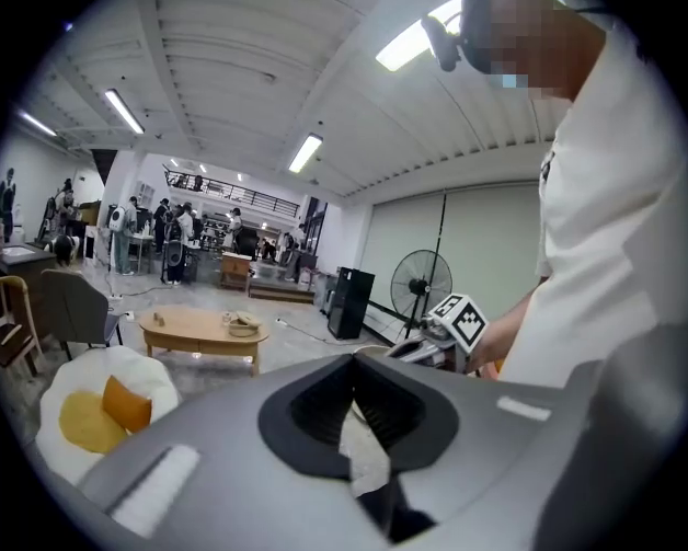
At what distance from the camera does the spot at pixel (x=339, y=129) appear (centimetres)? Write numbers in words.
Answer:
one hundred eighty-six centimetres
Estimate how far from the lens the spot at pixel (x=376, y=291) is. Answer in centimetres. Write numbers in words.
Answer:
three hundred twenty-three centimetres
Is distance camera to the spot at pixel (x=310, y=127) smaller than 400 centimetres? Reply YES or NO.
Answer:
YES
